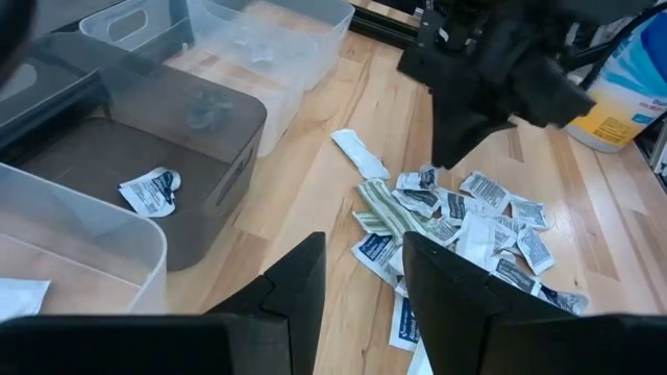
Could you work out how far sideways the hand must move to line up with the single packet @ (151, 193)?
16.4 cm to the left

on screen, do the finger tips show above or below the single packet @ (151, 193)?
below

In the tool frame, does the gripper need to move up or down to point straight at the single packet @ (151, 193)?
down

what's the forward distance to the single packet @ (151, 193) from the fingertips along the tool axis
16.5 cm

